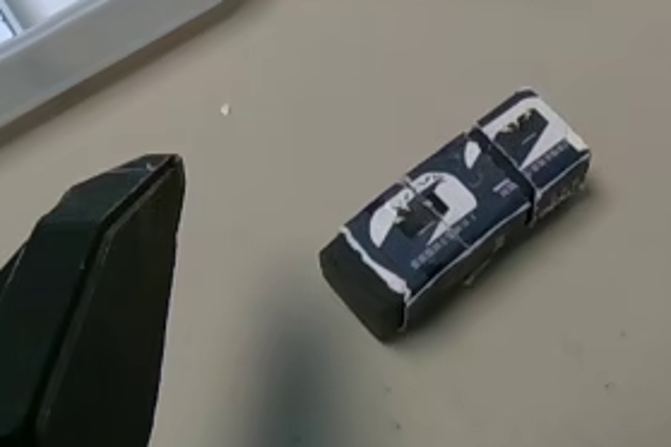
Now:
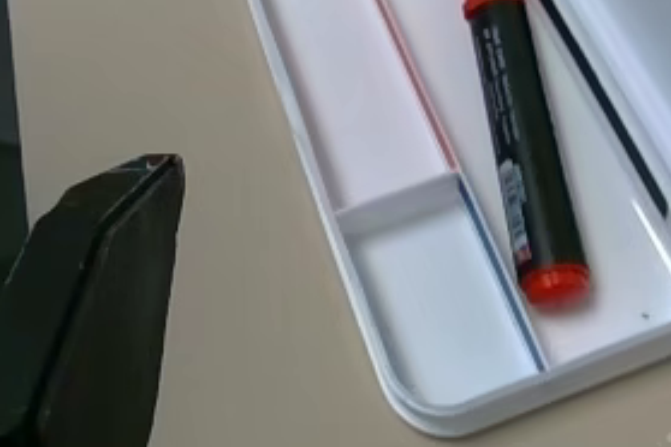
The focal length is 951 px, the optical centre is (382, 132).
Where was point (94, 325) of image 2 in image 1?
on the gripper
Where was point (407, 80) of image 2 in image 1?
out of view
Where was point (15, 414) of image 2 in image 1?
on the gripper
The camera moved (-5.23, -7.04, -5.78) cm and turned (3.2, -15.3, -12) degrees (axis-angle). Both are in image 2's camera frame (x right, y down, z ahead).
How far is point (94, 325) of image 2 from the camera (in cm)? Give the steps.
Match in image 1: it moves with the camera, so can't triangulate
Depth ≈ 9.0 cm
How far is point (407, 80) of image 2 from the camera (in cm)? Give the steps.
Match in image 1: out of view, so can't triangulate
Depth ≈ 28.7 cm
